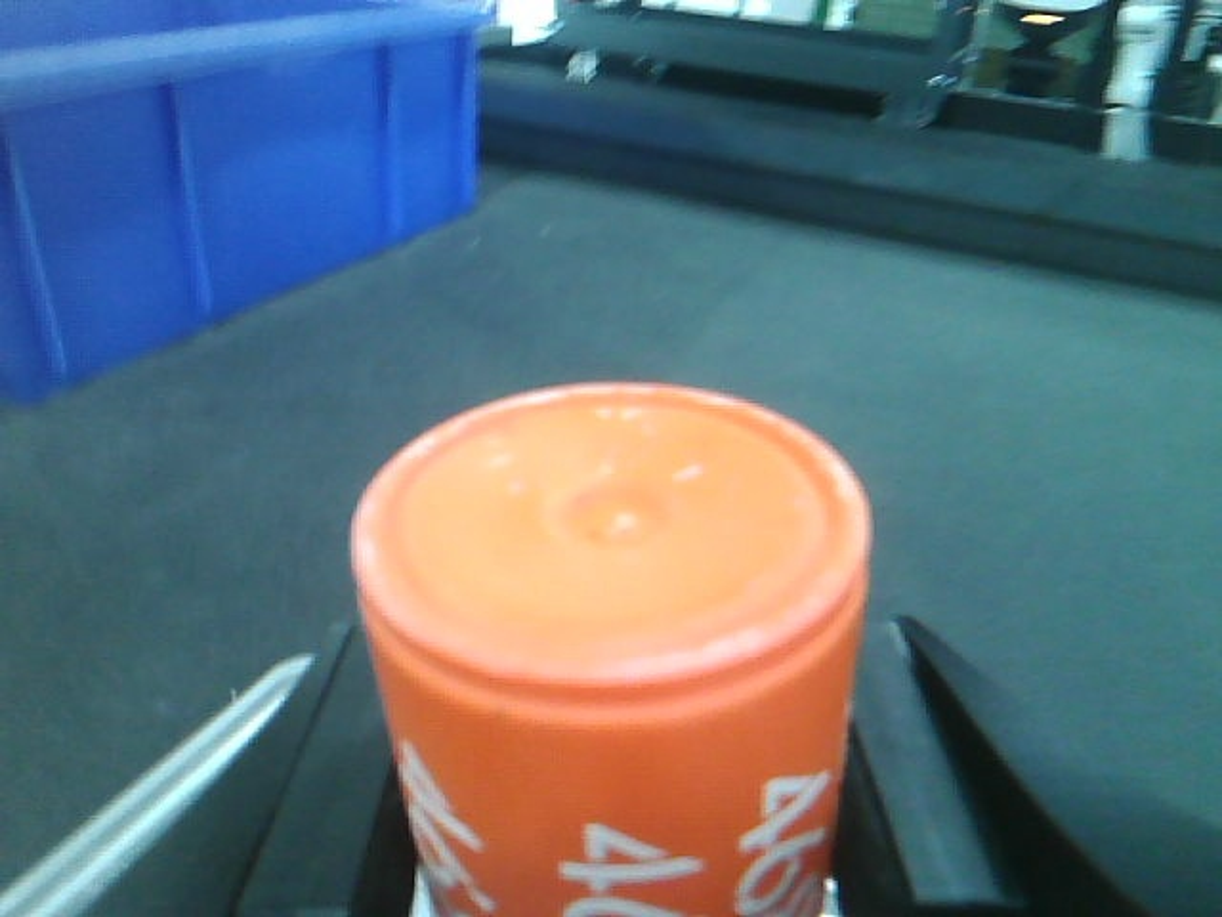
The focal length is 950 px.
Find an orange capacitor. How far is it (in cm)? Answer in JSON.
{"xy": [615, 633], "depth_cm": 6.6}
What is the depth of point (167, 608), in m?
0.367
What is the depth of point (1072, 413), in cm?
57.0
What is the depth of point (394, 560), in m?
0.073
